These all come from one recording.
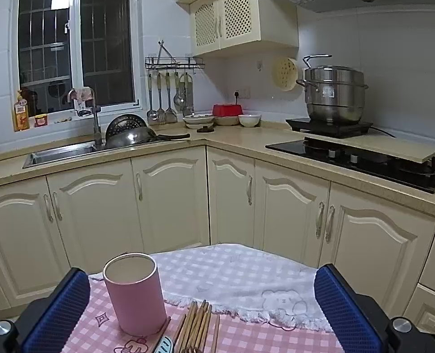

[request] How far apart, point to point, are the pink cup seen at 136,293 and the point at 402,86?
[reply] Roughly 1.378 meters
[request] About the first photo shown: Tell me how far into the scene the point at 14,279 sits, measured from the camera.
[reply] Roughly 1.088 meters
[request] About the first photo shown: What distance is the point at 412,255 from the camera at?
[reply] Roughly 0.663 meters
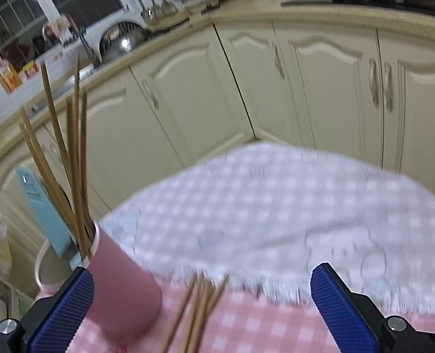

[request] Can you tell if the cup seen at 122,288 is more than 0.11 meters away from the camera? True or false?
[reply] True
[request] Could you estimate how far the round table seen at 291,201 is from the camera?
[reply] Roughly 0.307 meters
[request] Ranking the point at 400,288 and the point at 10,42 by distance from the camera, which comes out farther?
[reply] The point at 10,42
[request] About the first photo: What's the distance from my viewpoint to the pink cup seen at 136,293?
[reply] Roughly 0.345 meters
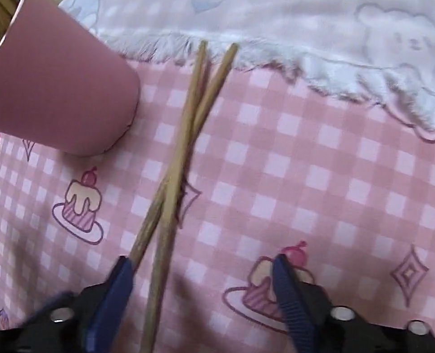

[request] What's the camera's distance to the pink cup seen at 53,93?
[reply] Roughly 0.118 meters
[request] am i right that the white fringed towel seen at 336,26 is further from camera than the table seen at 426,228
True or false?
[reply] True
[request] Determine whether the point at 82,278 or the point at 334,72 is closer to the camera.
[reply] The point at 334,72
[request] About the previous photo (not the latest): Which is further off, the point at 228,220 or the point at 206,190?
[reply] The point at 206,190
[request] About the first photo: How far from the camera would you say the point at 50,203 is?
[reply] Roughly 1.142 meters
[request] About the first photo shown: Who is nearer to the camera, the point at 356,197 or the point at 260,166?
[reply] The point at 356,197
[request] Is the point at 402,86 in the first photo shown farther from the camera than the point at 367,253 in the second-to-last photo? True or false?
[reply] True
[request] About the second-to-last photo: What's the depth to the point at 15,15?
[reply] Roughly 1.130 meters
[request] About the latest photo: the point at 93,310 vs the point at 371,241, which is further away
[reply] The point at 371,241
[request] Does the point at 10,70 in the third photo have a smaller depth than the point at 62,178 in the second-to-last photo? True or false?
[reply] True
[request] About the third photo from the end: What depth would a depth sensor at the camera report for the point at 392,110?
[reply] Roughly 1.156 meters
